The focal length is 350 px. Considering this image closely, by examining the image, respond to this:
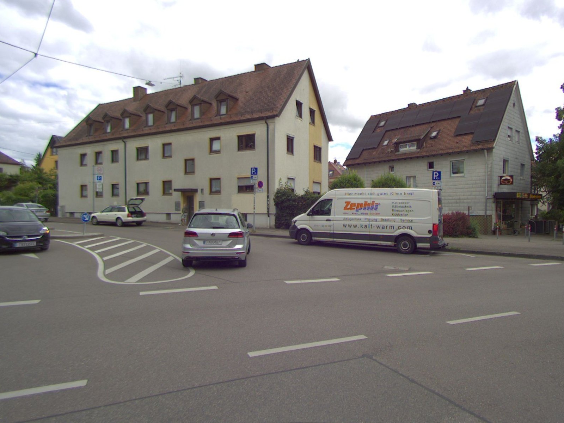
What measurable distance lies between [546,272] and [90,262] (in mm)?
12164

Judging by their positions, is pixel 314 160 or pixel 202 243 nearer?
pixel 202 243

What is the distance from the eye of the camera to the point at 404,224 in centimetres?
1332

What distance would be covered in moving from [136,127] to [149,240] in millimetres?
16993

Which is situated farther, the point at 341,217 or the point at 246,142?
the point at 246,142

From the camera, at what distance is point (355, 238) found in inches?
566

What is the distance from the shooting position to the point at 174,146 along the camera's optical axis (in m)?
26.8

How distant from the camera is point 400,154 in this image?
30.5m

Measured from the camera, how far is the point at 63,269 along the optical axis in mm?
8723

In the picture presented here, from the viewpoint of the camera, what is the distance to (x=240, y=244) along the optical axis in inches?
358

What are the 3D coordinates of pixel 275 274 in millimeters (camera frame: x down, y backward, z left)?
(1473, -8425, 150)

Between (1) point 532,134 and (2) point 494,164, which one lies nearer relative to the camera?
(2) point 494,164

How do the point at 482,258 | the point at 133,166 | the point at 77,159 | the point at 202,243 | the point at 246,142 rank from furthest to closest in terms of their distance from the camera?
the point at 77,159 > the point at 133,166 > the point at 246,142 > the point at 482,258 > the point at 202,243

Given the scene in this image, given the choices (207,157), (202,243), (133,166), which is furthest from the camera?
(133,166)

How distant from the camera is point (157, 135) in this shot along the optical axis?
2771cm

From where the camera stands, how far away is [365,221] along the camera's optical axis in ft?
46.3

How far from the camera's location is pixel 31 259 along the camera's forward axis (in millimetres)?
10395

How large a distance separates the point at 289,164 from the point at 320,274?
16.4 m

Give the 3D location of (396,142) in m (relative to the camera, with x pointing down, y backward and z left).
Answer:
(-6.14, -31.48, -10.63)

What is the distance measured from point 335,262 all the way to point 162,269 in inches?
190

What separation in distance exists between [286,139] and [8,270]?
62.1ft

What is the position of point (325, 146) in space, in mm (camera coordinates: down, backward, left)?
(-5417, -29713, -3781)

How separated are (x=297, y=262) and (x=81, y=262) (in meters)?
5.92
